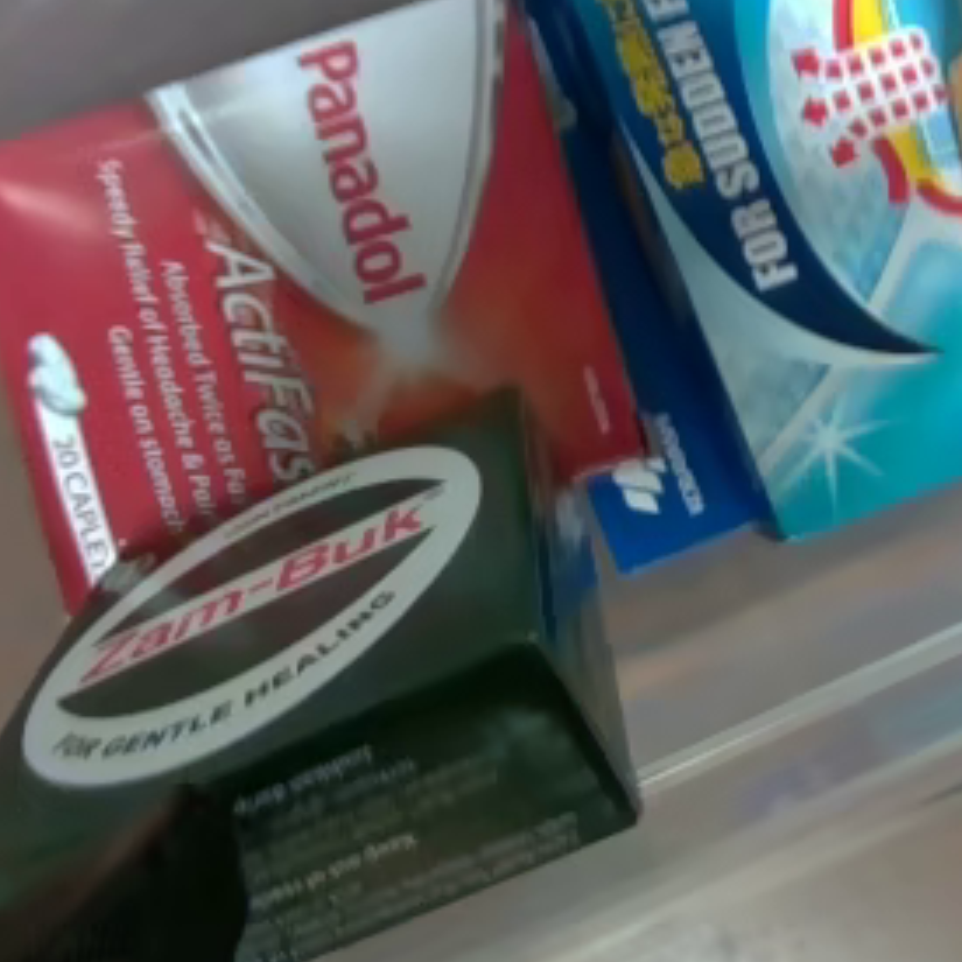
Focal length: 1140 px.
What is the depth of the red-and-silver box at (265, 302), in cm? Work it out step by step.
Physical span ≈ 8.2 cm
Edge pixels: (6, 375), (575, 216)
Apparent span = √((575 − 6)² + (375 − 216)²) = 591 px
Distance from the camera = focal length × physical span ÷ apparent span = 1140 × 8.2 ÷ 591 = 15.8 cm
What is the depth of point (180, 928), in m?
0.086
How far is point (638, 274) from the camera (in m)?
0.168
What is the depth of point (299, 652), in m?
0.105
